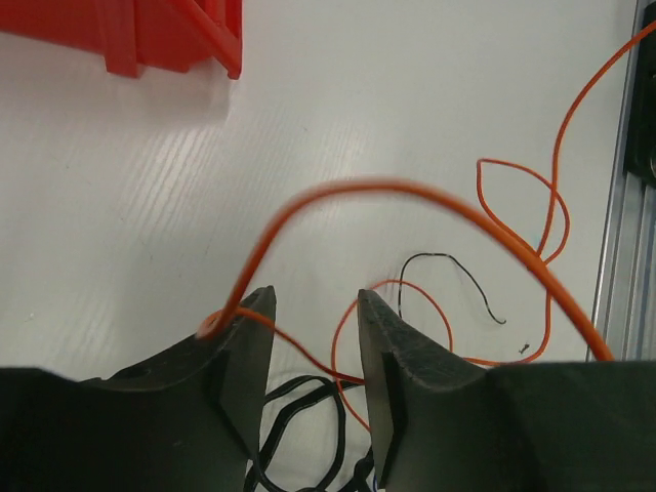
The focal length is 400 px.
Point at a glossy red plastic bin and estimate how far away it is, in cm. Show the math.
Position in the image: (169, 35)
Endpoints: (42, 39), (241, 39)
Apparent span = 241 - 42 = 199 px
Physical span ≈ 9.5 cm
Distance = focal length * physical span / apparent span = 400 * 9.5 / 199 = 19.1 cm
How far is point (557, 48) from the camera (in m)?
0.355
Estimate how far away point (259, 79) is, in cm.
23.9
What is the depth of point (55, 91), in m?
0.195
